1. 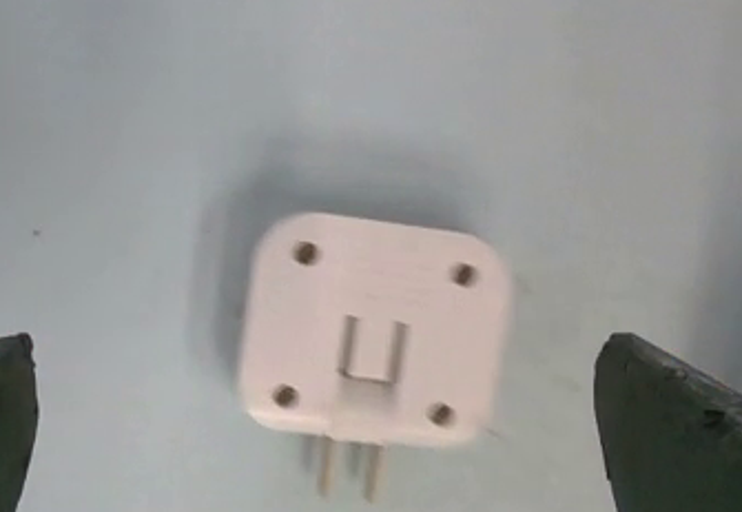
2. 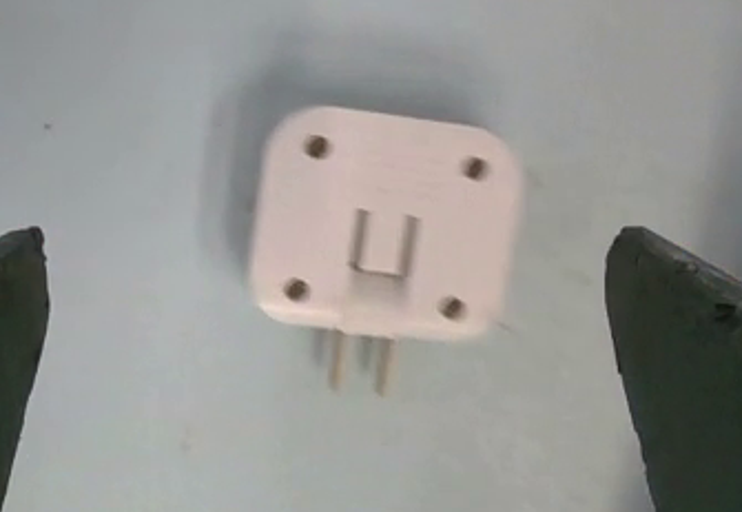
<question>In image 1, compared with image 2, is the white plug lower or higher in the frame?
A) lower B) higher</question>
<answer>A) lower</answer>
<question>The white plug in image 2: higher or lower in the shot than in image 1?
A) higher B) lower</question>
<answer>A) higher</answer>
